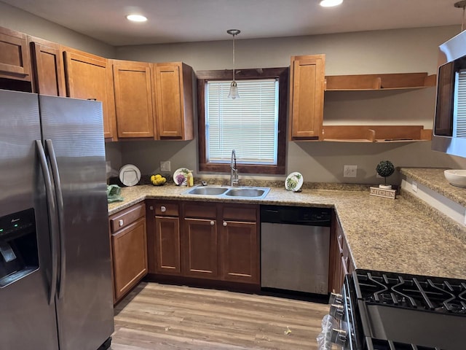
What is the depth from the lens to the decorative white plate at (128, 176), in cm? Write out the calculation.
Edges: (129, 164), (129, 186)
Physical size across the line of sight ≈ 24.3 cm
Apparent size = 186 - 164 = 22 px
Focal length ≈ 310 px
Distance from the camera = focal length · physical size / apparent size = 310 · 24.3 / 22 = 342.4 cm
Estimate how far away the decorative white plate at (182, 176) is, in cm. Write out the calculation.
Edges: (181, 167), (181, 185)
Physical size across the line of sight ≈ 19.2 cm
Apparent size = 185 - 167 = 18 px
Distance from the camera = focal length · physical size / apparent size = 310 · 19.2 / 18 = 330.7 cm
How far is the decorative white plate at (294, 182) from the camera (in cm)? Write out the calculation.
Edges: (294, 171), (294, 192)
Physical size across the line of sight ≈ 19.9 cm
Apparent size = 192 - 171 = 21 px
Distance from the camera = focal length · physical size / apparent size = 310 · 19.9 / 21 = 293.8 cm
